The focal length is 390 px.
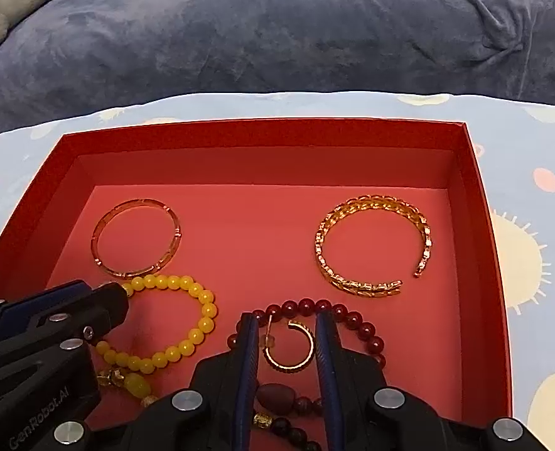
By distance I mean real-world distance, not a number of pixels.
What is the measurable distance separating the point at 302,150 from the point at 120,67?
63.8 cm

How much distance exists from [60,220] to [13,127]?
80.9cm

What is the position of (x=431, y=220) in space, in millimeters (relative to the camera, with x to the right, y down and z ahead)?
(81, -3, 194)

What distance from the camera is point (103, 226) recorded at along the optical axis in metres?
0.23

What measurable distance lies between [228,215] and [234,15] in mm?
536

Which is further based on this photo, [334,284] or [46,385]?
[334,284]

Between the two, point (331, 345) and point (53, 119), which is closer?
point (331, 345)

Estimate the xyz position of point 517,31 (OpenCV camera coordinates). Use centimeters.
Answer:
(41.5, -34.2, 52.3)

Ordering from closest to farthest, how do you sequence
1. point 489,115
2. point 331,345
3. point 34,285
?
point 331,345 → point 34,285 → point 489,115

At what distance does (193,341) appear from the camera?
0.17 meters

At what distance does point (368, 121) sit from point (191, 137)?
0.10 meters

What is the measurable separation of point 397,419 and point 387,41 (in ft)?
2.15

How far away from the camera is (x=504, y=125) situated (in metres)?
0.23

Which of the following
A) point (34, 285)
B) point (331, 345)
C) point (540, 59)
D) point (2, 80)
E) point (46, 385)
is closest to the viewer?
point (46, 385)

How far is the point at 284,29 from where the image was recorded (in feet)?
2.00

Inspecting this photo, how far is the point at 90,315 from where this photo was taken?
129 millimetres

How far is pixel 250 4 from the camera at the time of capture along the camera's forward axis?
60.2 cm

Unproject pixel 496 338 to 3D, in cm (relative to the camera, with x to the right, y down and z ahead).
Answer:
(7.4, 3.8, 11.2)

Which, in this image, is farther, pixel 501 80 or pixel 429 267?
pixel 501 80

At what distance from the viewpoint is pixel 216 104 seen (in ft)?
0.96

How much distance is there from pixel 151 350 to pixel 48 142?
0.25 meters

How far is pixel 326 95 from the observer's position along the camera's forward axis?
27.8 cm

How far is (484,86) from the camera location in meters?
0.62
